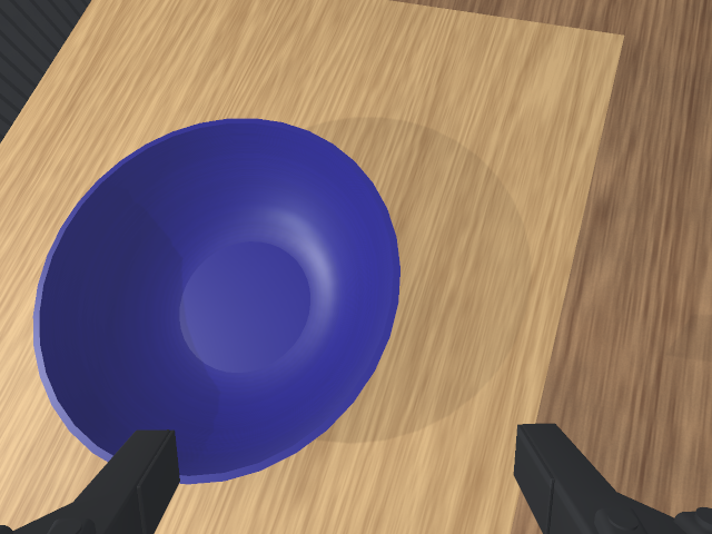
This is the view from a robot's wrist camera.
Operator: Measure the sideways offset of the bowl seen at (218, 296) from the jaws. Measure in cm. No need to be exact. Don't use digits.
Robot: Seven centimetres to the left.
Operator: How far does the point at (474, 408) sit to either side of the jaws (cm)? No need to be exact. Don't use digits.
Robot: Six centimetres to the right.
Operator: How far is the bowl seen at (218, 296) from where the picture was taken (cm)? No need to be exact. Don't use digits.
Robot: Twenty-six centimetres.
Operator: How far across, left or right, is the point at (43, 507) from the jaws (cm)? No need to be exact. Don't use digits.
Robot: Fifteen centimetres to the left.
Operator: Compute the distance along the gripper's forward axis from the finger tips to the point at (282, 441). Measure in cm. No need to be exact. Don't use digits.
Robot: Eight centimetres.
Operator: Left or right of the claw is the point at (282, 441)?
Robot: Left.
